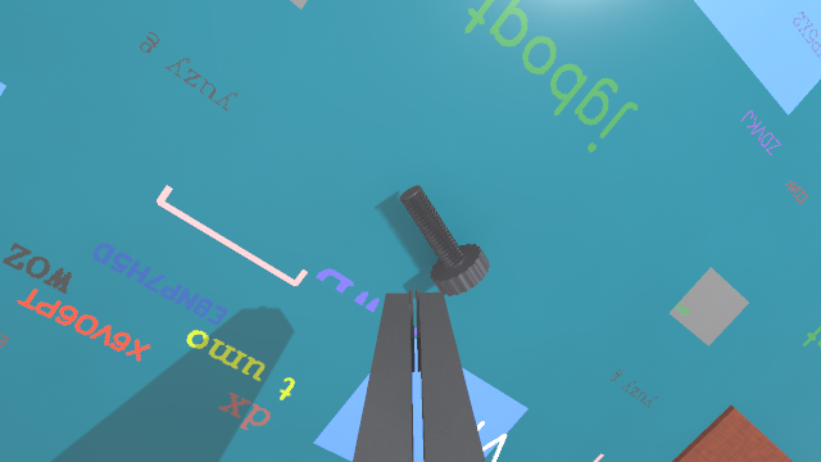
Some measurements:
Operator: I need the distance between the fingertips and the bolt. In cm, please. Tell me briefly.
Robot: It's 6.2 cm.
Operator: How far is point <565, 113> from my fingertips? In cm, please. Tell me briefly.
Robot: It's 11.5 cm.
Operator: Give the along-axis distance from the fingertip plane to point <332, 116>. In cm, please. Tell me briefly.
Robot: 8.0 cm ahead.
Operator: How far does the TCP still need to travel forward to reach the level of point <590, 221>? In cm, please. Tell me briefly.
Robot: 7.8 cm or so.
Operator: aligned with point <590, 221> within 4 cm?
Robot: nope
